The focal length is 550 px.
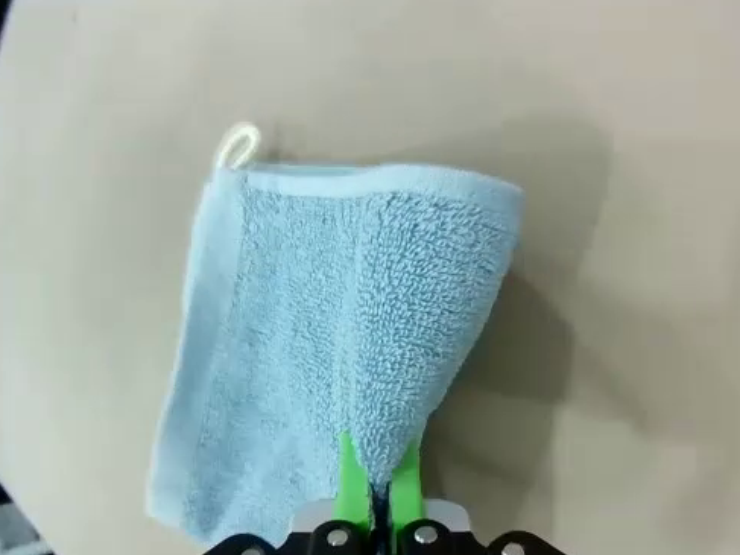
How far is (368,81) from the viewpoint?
8.75 inches

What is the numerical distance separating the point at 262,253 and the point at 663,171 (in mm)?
147

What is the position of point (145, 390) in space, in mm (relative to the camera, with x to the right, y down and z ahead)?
(-138, 67, 313)

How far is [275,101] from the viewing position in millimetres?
252

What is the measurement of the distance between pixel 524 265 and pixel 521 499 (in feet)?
0.279

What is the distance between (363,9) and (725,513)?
0.796 ft

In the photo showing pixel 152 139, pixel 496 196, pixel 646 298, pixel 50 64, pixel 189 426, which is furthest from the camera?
pixel 50 64

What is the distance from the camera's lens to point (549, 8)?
177 millimetres

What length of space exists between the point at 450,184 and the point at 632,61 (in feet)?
0.296

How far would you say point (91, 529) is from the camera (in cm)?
36.8

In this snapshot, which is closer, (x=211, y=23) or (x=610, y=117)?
(x=610, y=117)

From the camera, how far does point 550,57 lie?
0.584 feet

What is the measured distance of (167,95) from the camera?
305 millimetres

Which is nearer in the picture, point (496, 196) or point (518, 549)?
point (518, 549)

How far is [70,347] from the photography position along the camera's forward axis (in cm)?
37.5

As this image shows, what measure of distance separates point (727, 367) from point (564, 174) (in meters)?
0.084

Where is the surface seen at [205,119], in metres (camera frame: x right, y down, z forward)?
(-0.089, -0.086, 0.282)

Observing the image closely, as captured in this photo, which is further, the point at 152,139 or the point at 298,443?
the point at 152,139

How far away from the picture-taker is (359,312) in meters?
0.140

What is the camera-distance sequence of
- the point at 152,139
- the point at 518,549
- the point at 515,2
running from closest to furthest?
1. the point at 518,549
2. the point at 515,2
3. the point at 152,139

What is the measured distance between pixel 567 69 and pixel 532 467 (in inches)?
5.56

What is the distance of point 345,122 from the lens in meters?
0.229

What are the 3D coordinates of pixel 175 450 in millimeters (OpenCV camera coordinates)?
(-91, 80, 238)
